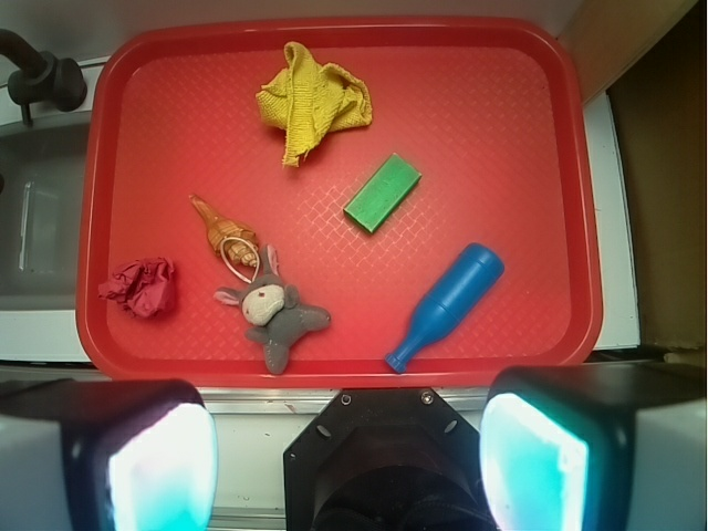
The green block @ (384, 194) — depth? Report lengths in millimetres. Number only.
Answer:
287
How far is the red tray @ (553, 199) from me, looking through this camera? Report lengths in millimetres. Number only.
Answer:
296
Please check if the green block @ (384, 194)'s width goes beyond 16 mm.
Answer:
Yes.
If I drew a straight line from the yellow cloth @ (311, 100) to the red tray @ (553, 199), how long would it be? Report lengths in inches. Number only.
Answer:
8.4
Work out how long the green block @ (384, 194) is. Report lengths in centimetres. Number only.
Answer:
6.4
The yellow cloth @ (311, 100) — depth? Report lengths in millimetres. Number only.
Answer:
276
